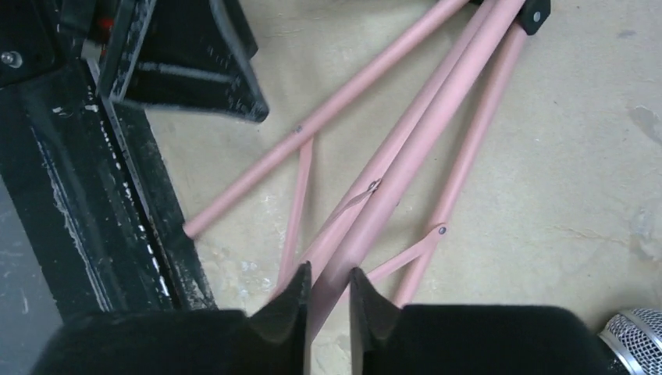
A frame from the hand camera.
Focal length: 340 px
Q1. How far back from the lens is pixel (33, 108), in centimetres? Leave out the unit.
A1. 28.9

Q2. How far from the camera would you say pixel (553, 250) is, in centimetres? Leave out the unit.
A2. 26.7

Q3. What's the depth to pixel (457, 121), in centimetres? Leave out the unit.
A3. 26.0

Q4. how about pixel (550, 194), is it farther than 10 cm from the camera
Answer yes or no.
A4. yes

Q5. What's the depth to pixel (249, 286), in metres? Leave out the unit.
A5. 0.301

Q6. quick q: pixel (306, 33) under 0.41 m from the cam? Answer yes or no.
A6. yes

